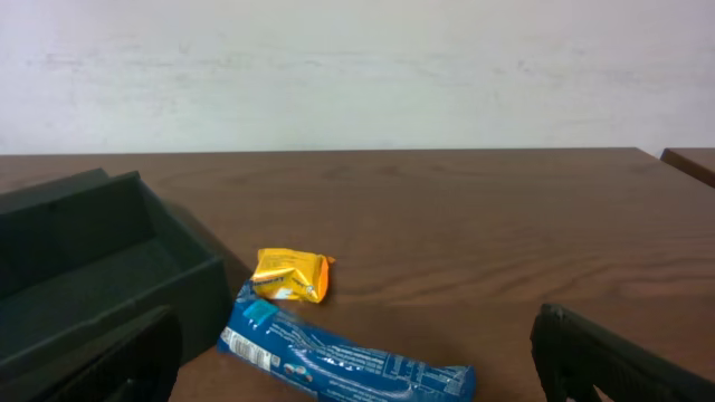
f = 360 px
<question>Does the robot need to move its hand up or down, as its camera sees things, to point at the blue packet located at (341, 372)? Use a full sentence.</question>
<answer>To be aimed dead at the blue packet located at (341, 372), I should move in my camera view down.</answer>
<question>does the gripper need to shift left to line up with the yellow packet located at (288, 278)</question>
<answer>yes</answer>
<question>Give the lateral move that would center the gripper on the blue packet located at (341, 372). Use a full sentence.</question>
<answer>To line the gripper up with the blue packet located at (341, 372), it needs to move 0.8 cm left.</answer>
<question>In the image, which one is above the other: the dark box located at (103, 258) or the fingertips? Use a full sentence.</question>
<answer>In the image, the dark box located at (103, 258) is above the fingertips.</answer>
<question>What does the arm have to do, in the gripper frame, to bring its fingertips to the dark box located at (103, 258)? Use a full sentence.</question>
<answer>The fingertips will meet the dark box located at (103, 258) after a gripper-frame move of 25.8 cm left, 13.6 cm down and 23.5 cm forward.</answer>
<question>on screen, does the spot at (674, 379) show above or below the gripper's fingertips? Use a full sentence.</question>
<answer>In the picture, the spot at (674, 379) is below the gripper's fingertips.</answer>
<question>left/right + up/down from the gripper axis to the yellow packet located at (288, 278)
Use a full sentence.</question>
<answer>Aligning the claw with the yellow packet located at (288, 278) in the gripper frame takes 5.7 cm left and 11.8 cm down.</answer>
